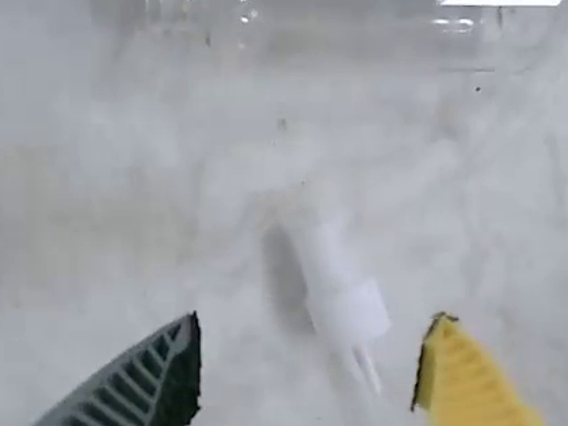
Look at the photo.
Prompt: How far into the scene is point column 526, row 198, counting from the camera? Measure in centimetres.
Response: ~21.9 centimeters

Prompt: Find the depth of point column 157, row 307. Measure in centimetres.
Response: ~18.9 centimeters

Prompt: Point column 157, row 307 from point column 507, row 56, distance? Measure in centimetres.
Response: ~14.7 centimeters

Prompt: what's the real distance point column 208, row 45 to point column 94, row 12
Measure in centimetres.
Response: ~3.7 centimeters

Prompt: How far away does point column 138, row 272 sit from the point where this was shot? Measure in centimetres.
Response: ~18.8 centimeters

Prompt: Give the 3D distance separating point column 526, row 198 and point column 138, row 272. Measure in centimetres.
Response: ~13.5 centimeters

